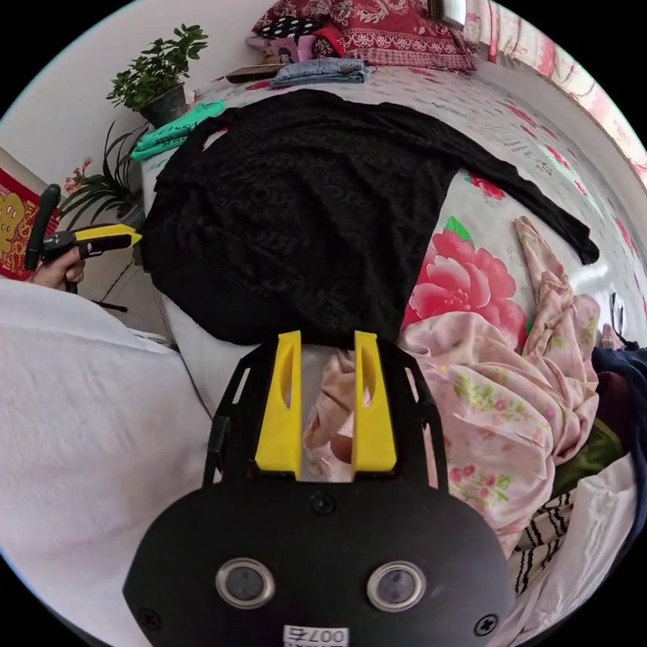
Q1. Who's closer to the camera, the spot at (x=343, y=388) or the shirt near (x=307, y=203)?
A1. The closer one is the spot at (x=343, y=388).

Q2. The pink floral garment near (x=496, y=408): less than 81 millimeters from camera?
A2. no

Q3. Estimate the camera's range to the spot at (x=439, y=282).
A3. It's about 289 millimeters away.

